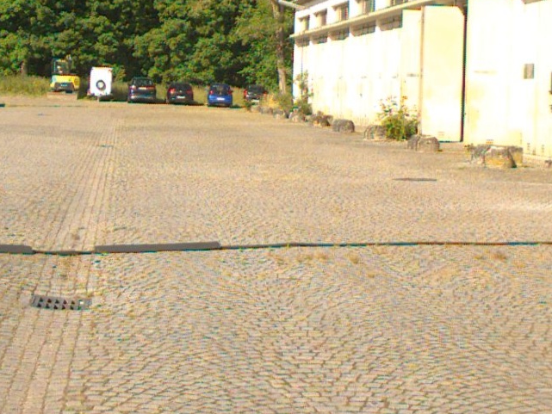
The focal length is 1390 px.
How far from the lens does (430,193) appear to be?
20.1 metres

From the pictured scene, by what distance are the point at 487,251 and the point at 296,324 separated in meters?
4.45

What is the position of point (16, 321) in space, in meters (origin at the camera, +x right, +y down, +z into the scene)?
(-1.73, 0.73, 9.26)

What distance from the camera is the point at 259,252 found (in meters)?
13.2

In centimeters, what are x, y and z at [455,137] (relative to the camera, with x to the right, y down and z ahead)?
(487, -183, 3846)

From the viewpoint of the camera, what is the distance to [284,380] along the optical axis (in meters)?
7.51

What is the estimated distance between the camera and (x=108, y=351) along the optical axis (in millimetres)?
8290

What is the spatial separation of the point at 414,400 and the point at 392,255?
569cm

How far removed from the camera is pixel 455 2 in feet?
127

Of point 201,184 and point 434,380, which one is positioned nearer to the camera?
point 434,380

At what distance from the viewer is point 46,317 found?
9.55 meters

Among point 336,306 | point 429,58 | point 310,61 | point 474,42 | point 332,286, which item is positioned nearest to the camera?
point 336,306

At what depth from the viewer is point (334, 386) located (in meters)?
7.46

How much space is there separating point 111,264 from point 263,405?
5509mm

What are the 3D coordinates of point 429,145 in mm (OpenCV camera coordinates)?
(3475, -1354, 32108)

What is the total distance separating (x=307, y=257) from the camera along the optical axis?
1252cm

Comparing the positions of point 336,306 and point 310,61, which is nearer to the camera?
point 336,306

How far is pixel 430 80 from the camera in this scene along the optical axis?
126 ft

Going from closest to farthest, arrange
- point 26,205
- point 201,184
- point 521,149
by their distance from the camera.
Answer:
1. point 26,205
2. point 201,184
3. point 521,149

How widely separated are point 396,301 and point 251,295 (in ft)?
3.54

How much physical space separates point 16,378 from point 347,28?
50.6 metres

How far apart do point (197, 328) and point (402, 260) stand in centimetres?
372

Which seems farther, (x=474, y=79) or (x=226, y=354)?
(x=474, y=79)
